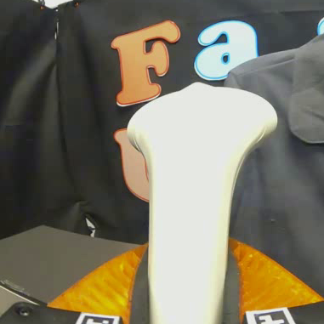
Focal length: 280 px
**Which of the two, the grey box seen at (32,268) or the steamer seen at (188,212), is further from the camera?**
Looks like the grey box.

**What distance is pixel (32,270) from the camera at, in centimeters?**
Around 50.3 cm.

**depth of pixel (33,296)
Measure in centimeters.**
Maybe 40.2 cm.

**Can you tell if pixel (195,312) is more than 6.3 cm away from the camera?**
Yes.

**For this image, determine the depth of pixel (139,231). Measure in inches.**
I'd estimate 47.7 in.

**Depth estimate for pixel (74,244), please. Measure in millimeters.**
672 mm from the camera.

